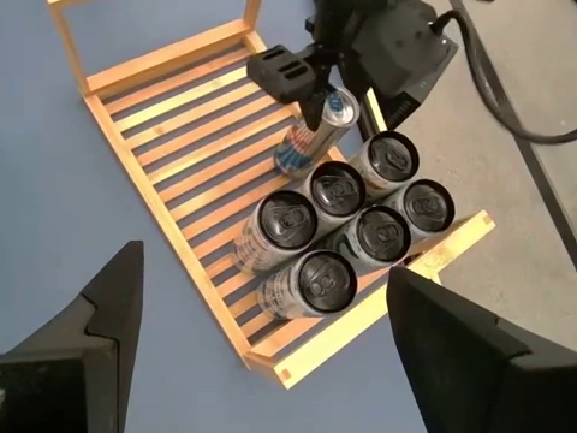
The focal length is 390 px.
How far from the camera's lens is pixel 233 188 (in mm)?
491

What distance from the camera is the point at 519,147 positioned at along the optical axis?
1.863 m

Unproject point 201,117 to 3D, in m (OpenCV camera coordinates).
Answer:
(-0.116, -0.132, 0.510)

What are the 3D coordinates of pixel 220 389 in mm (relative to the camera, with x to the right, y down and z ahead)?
(-76, 191, 425)

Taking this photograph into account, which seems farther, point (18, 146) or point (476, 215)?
point (18, 146)

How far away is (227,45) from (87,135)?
22.9cm

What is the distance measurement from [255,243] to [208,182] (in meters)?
0.171

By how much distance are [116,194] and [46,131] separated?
0.116 metres

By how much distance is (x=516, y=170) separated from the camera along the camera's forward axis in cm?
181.5

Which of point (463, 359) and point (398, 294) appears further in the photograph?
point (398, 294)

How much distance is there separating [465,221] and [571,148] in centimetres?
200.2

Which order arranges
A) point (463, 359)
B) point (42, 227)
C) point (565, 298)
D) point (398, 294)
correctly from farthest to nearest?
1. point (565, 298)
2. point (42, 227)
3. point (398, 294)
4. point (463, 359)

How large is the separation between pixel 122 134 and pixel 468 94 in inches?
70.94

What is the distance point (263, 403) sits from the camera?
43.3 cm

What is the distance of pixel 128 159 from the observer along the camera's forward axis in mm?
450

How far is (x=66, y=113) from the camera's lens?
46.2 centimetres

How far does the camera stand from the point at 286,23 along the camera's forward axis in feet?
1.948

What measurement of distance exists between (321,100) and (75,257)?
12.44 inches

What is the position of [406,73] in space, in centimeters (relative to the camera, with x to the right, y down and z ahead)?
(8.8, -10.6, 29.7)

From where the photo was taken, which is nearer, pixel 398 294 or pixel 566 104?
pixel 398 294

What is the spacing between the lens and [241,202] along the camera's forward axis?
1.602 feet

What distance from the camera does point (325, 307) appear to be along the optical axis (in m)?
0.325

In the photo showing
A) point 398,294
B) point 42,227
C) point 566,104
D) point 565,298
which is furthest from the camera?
point 566,104
